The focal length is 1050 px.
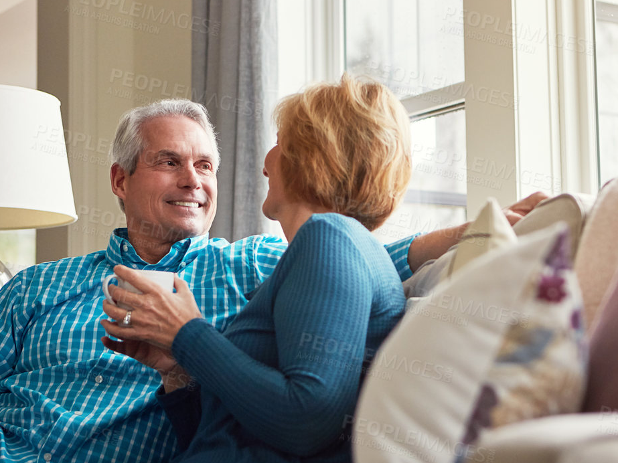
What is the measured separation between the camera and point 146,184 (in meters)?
2.38

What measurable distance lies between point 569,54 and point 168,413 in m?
1.43

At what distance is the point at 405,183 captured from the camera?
6.07ft

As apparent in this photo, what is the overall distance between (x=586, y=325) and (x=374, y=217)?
643mm

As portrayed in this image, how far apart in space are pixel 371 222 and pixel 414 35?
1415 millimetres

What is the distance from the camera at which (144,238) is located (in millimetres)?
2407

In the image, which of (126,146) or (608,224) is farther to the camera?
(126,146)

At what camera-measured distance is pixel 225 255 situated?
7.12 ft

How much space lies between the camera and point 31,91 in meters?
2.91

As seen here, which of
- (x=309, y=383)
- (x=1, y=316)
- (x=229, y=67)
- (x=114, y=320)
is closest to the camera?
(x=309, y=383)

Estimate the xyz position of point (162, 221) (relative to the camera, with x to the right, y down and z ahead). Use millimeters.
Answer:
(-322, -23, 2361)

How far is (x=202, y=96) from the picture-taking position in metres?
3.43

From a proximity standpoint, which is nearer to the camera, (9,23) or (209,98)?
(209,98)

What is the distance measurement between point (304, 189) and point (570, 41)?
1128mm

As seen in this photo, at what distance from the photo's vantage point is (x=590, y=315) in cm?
135

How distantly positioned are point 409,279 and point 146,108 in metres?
0.96

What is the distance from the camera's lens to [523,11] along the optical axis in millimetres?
2599

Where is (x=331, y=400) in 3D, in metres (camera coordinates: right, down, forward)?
(0.03, 0.22, 1.34)

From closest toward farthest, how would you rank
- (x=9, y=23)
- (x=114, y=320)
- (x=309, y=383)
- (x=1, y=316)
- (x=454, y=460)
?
(x=454, y=460)
(x=309, y=383)
(x=114, y=320)
(x=1, y=316)
(x=9, y=23)

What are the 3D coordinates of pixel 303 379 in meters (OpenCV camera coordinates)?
(-0.01, 0.19, 1.34)

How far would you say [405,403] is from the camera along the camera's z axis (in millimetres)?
967

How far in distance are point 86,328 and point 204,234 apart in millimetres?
417

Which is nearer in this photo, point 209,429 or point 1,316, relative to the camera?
point 209,429
